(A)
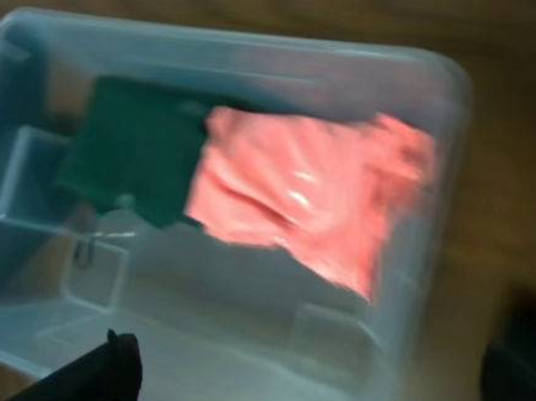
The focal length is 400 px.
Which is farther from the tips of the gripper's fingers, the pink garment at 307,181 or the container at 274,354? container
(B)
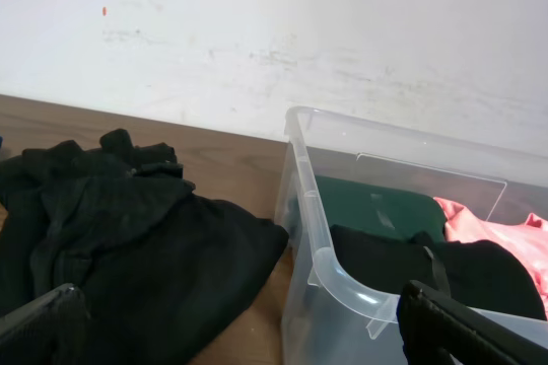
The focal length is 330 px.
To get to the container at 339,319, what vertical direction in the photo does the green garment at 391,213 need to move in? down
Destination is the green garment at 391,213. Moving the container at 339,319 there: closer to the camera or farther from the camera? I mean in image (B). farther
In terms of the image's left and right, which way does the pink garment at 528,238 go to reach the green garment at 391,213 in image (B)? left
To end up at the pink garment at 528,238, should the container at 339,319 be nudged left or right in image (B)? right
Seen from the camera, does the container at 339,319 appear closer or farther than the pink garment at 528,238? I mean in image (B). closer
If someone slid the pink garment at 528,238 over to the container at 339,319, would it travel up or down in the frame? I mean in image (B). down
